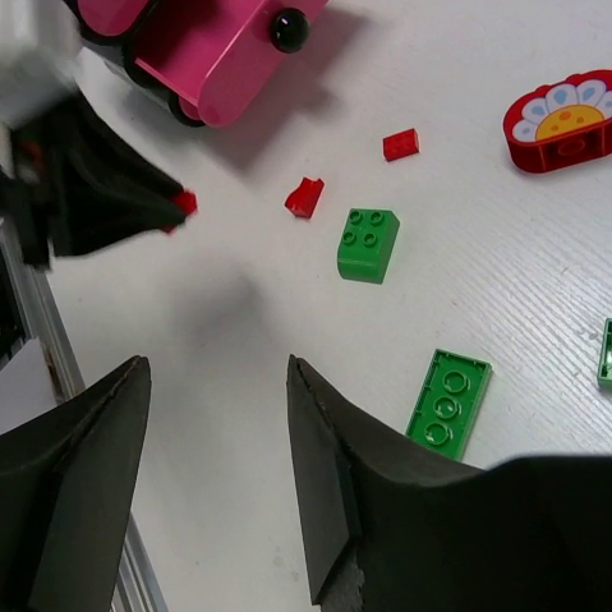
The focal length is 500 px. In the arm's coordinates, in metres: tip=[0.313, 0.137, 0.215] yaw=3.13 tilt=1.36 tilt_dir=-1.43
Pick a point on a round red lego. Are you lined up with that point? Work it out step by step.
Round red lego: at (575, 120)
Going straight down, the gripper lands at: (414, 455)
Error right in the picture ≈ 0.124 m
Error up in the picture ≈ 0.167 m
Picture right, in the arm's axes = (cos(yaw), sin(yaw)) = (cos(3.13), sin(3.13)) = (-1.000, 0.012)
Picture up, in the arm's axes = (-sin(yaw), cos(yaw)) = (-0.012, -1.000)
Move = error right × picture right + error up × picture up = 0.124 × (-1.000, 0.012) + 0.167 × (-0.012, -1.000) = (-0.126, -0.166) m
New position = tip + move = (0.313, 0.137) + (-0.126, -0.166) = (0.187, -0.029) m
Length of the move = √((-0.126)² + (-0.166)²) = 0.208 m
Lined up (within 0.02 m)? 0.208 ≥ 0.02, so no
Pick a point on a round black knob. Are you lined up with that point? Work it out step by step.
Round black knob: at (291, 24)
Going straight down, the gripper lands at: (414, 455)
Error right in the picture ≈ -0.021 m
Error up in the picture ≈ 0.294 m
Picture right, in the arm's axes = (cos(yaw), sin(yaw)) = (cos(3.13), sin(3.13)) = (-1.000, 0.012)
Picture up, in the arm's axes = (-sin(yaw), cos(yaw)) = (-0.012, -1.000)
Move = error right × picture right + error up × picture up = -0.021 × (-1.000, 0.012) + 0.294 × (-0.012, -1.000) = (0.017, -0.294) m
New position = tip + move = (0.313, 0.137) + (0.017, -0.294) = (0.330, -0.157) m
Length of the move = √(0.017² + (-0.294)²) = 0.294 m
Lined up (within 0.02 m)? 0.294 ≥ 0.02, so no
